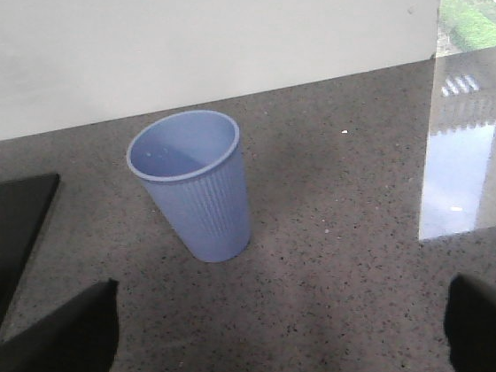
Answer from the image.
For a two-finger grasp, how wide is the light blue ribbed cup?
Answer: Approximately 7.0 centimeters
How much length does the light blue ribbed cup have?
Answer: Approximately 11.8 centimeters
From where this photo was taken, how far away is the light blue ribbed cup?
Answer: Approximately 35.1 centimeters
